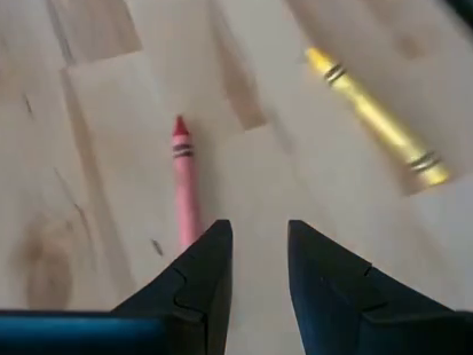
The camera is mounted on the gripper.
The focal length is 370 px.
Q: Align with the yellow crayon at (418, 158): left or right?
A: right
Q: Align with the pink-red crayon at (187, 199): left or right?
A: left
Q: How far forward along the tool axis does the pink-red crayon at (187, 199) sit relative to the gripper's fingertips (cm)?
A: ~4.9 centimetres
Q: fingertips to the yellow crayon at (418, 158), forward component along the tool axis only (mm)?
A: ~71 millimetres
